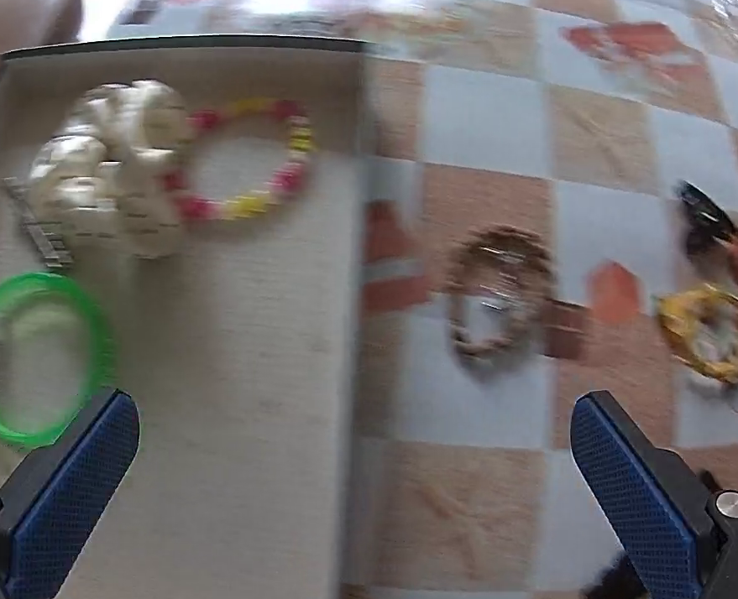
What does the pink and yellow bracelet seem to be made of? Small beads, probably plastic
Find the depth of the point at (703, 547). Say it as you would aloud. six centimetres
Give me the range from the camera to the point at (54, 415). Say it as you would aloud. nineteen centimetres
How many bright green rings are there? One
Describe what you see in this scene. A shallow, light-coloured box holding a few accessories sits on a checkered cloth, with more accessories lying on the cloth to its right. Two blue and black gripper fingers reach in from the lower left and lower right. The picture is somewhat blurry.
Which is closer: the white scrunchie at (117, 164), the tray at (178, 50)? the white scrunchie
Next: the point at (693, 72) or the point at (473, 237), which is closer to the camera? the point at (473, 237)
